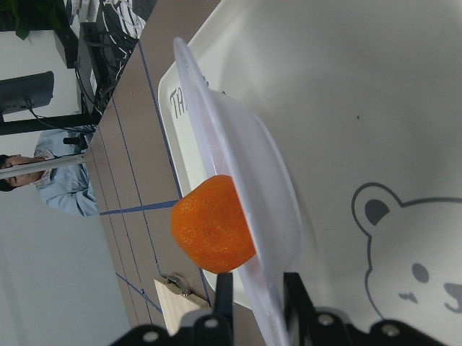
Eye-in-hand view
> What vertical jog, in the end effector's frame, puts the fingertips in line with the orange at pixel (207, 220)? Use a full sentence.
The TCP, moving up or down in the end effector's frame to center on the orange at pixel (207, 220), needs to go 3.2 cm up.
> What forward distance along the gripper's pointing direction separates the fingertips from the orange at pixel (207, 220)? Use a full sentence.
The along-axis distance from the fingertips to the orange at pixel (207, 220) works out to 2.1 cm.
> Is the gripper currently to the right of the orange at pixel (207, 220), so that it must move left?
yep
